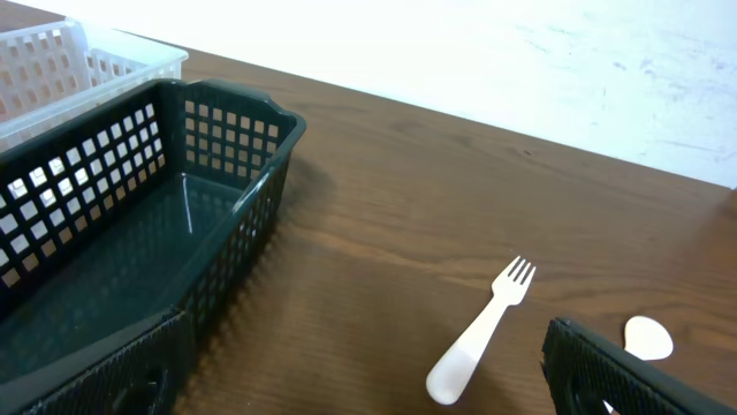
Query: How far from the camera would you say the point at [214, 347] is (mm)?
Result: 225
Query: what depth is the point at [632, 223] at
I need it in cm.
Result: 44.7
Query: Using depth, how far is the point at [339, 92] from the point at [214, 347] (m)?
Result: 0.418
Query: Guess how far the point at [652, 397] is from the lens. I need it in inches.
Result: 2.4
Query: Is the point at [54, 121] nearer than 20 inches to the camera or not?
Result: Yep
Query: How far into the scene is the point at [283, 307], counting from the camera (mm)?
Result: 257
